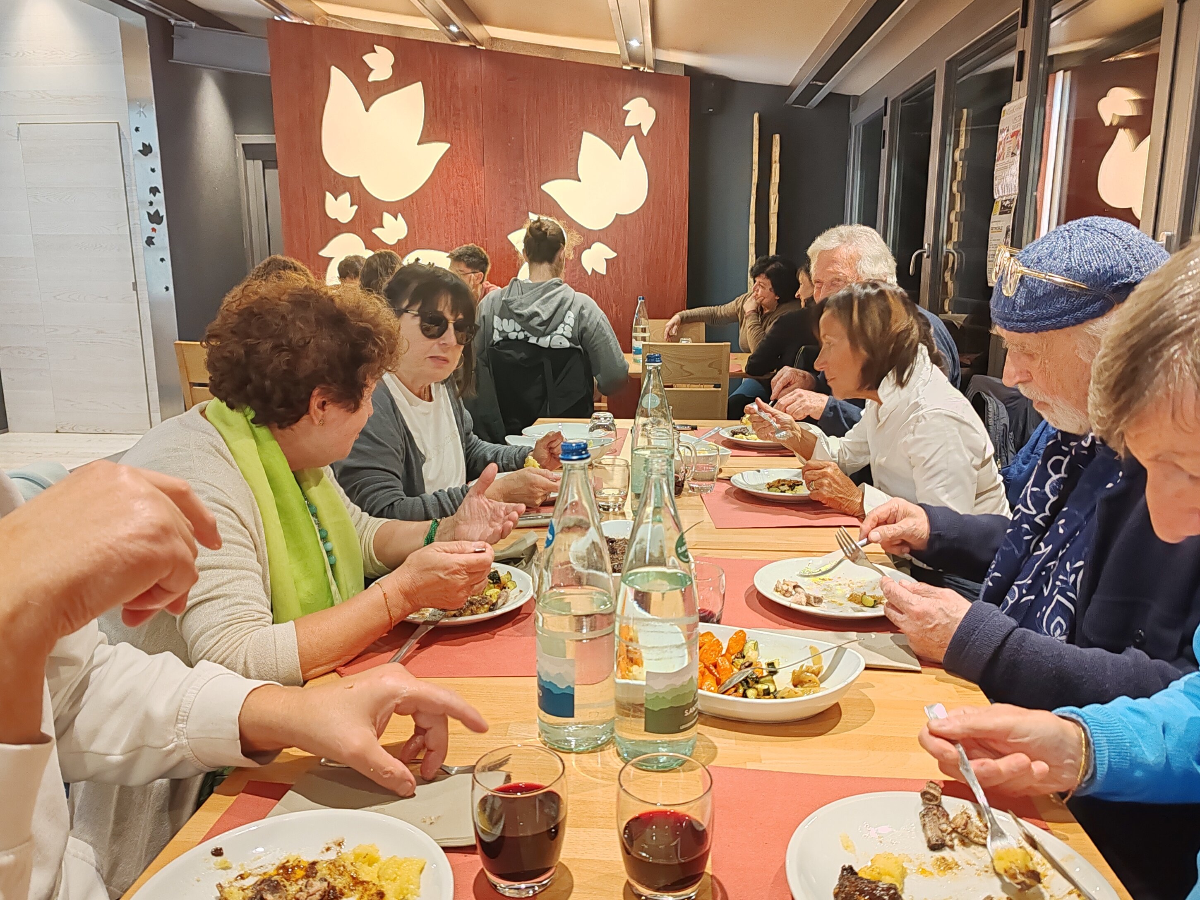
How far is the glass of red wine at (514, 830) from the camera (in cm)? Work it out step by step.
Opposite edges: (519, 745), (519, 897)
Physical span ≈ 12.4 cm
Span in the image = 897 - 745 = 152 px
Focal length ≈ 930 px
Distance = focal length * physical span / span in the image = 930 * 12.4 / 152 = 75.9 cm
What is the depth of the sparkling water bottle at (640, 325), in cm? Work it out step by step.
Opposite edges: (640, 295), (639, 364)
Physical span ≈ 33.3 cm
Span in the image = sqrt((640 - 639)^2 + (364 - 295)^2) = 69 px
Distance = focal length * physical span / span in the image = 930 * 33.3 / 69 = 448.8 cm
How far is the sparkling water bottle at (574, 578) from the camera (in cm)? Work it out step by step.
Opposite edges: (576, 441), (574, 752)
Physical span ≈ 32.2 cm
Span in the image = sqrt((576 - 574)^2 + (752 - 441)^2) = 311 px
Distance = focal length * physical span / span in the image = 930 * 32.2 / 311 = 96.3 cm
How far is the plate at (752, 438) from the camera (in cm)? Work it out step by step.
Opposite edges: (720, 428), (784, 448)
Physical span ≈ 18.4 cm
Span in the image = sqrt((784 - 720)^2 + (448 - 428)^2) = 67 px
Distance = focal length * physical span / span in the image = 930 * 18.4 / 67 = 255.4 cm
